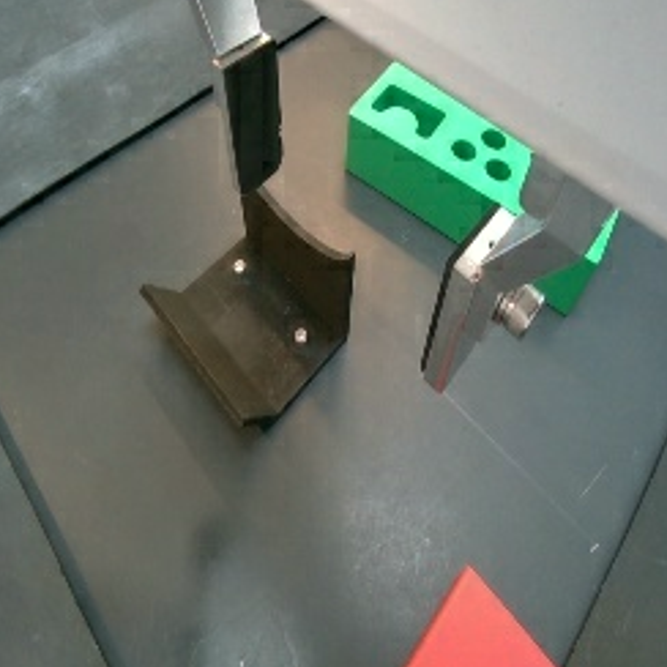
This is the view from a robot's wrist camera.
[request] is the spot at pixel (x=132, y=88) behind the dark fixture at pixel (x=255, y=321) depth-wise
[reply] Yep.
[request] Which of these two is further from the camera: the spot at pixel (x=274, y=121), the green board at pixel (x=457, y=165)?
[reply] The green board at pixel (x=457, y=165).
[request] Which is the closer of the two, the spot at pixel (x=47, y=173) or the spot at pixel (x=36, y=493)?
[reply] The spot at pixel (x=36, y=493).
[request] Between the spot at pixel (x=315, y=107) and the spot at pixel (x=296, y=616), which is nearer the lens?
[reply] The spot at pixel (x=296, y=616).
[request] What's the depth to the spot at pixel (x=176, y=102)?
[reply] 46 cm.
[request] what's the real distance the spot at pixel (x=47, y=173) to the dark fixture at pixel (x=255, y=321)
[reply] 25 cm.
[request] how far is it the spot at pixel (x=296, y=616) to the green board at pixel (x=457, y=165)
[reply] 29 cm.
